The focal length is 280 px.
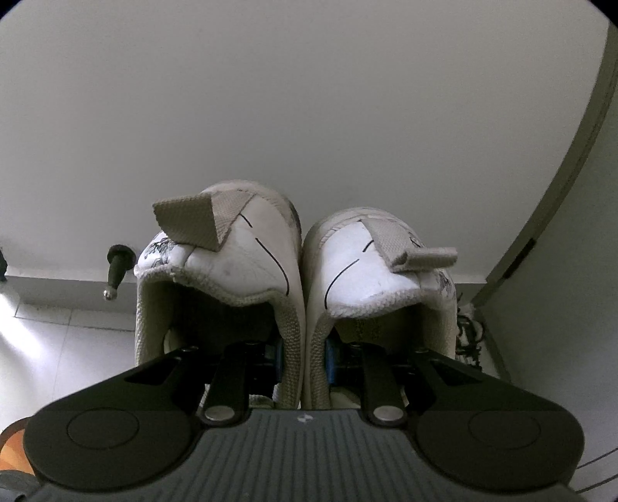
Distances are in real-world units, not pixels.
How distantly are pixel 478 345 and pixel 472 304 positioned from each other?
0.09 meters

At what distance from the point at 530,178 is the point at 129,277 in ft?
2.03

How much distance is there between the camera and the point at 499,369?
456mm

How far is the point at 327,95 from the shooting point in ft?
0.79

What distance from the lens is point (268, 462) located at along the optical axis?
45 mm

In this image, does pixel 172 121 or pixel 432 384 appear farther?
pixel 172 121

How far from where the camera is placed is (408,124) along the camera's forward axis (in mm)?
271

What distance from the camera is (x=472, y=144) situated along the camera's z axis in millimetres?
292

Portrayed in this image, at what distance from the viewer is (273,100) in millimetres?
239

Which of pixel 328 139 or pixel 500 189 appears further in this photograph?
pixel 500 189

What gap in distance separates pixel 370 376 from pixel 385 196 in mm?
300

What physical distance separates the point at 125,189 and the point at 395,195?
32.4 cm

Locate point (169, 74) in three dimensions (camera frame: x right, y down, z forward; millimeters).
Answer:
(-126, -179, 200)

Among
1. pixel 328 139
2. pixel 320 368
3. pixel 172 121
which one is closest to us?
pixel 320 368

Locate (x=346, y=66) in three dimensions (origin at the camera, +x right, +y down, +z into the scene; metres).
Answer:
(0.037, -0.189, 0.220)

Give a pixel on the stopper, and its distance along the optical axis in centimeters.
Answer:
(116, 270), 33.4 centimeters

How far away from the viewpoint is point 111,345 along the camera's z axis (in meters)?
0.36

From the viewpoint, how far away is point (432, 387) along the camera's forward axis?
0.224 ft
